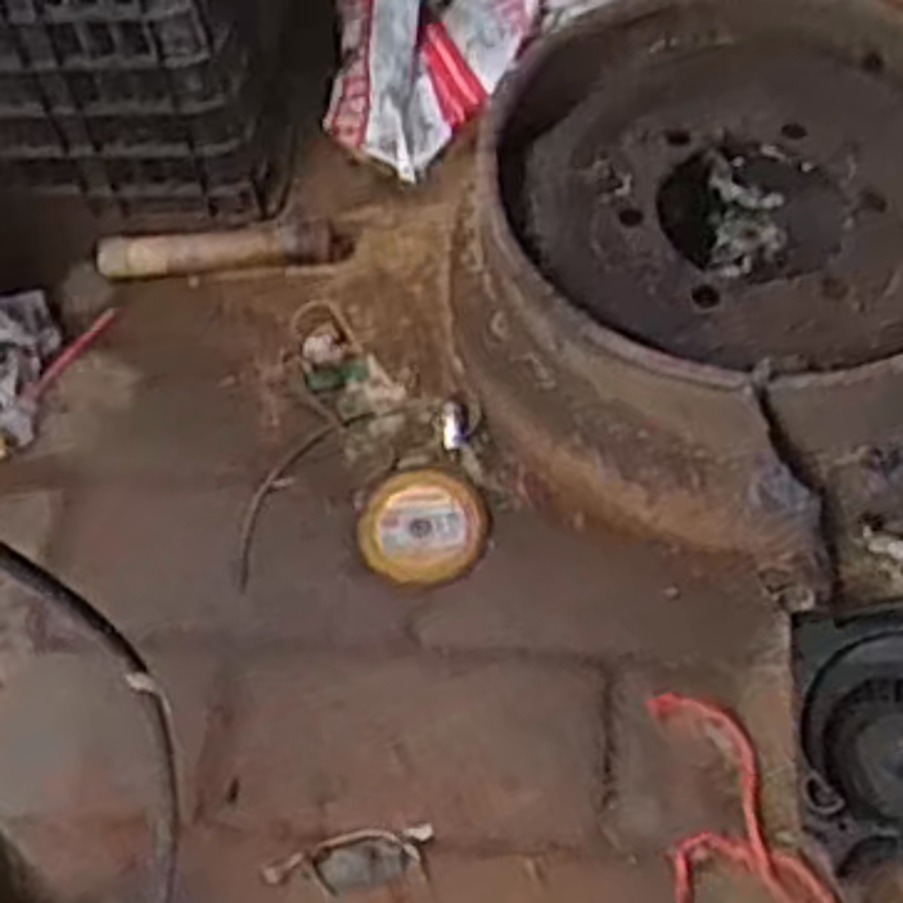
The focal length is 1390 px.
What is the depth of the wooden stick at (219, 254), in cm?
109.0
